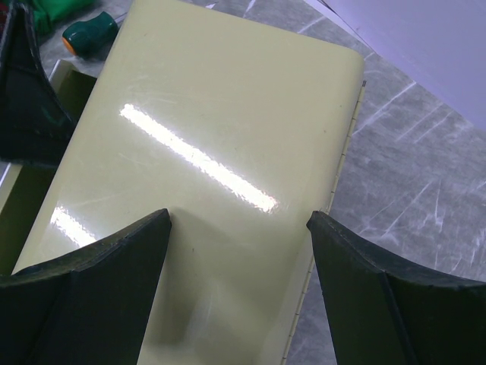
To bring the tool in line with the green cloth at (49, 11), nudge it left.
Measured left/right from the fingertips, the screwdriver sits 18 cm left.
